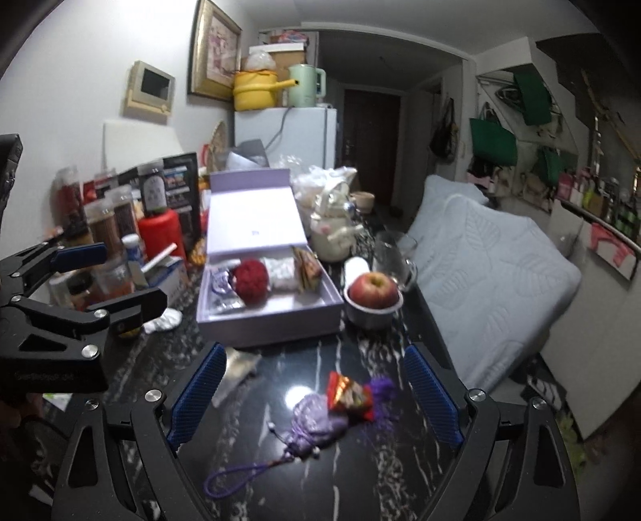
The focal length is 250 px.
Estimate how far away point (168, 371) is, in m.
0.296
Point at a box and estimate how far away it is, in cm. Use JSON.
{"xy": [254, 219], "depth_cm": 57.0}
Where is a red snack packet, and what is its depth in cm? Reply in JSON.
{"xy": [350, 396], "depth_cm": 24.8}
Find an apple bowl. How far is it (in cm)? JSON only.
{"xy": [370, 319], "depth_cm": 37.0}
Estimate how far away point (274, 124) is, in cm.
103.5
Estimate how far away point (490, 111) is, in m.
1.310
